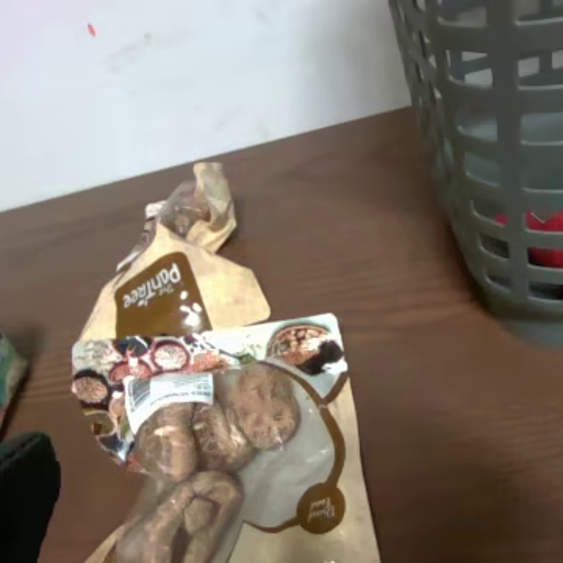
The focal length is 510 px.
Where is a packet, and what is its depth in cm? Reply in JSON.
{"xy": [229, 423], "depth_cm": 25.8}
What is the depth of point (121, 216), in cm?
56.3
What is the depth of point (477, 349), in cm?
30.3
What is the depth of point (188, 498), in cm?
23.9
